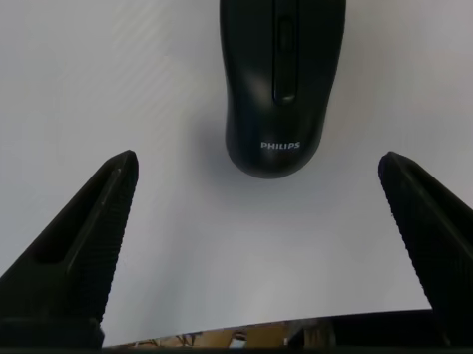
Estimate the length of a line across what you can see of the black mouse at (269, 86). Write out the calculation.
Actual size ≈ 5.1 cm
Opposite edges: (228, 86), (331, 86)
Size in pixels = 331 - 228 = 103 px
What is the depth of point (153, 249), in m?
0.242
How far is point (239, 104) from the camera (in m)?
0.162
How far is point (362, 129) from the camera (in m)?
0.201
